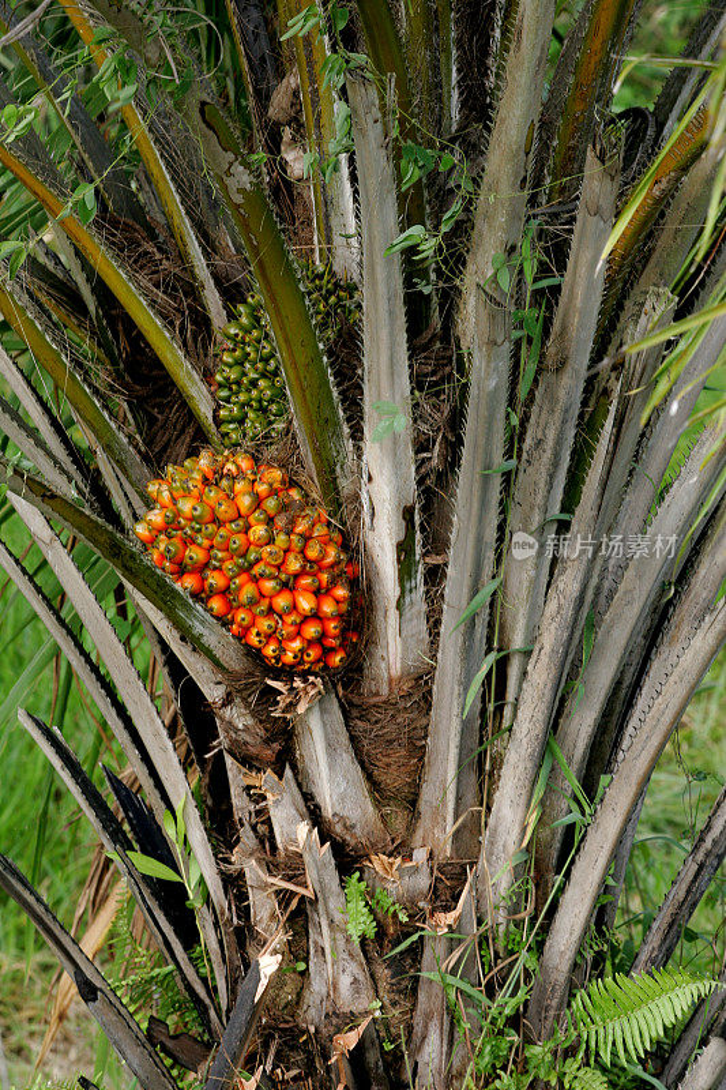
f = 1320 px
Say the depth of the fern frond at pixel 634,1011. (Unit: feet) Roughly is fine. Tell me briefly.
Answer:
Maybe 6 ft.
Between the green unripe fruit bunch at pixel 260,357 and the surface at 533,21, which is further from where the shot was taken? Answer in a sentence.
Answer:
My answer is the green unripe fruit bunch at pixel 260,357.
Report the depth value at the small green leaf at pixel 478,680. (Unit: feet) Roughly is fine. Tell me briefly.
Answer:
6 ft from the camera.
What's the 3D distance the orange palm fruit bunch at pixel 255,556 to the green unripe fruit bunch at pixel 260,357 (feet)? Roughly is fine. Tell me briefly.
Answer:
Close to 1 ft.
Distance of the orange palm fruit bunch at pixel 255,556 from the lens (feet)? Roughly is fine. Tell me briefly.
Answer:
6 ft or so.
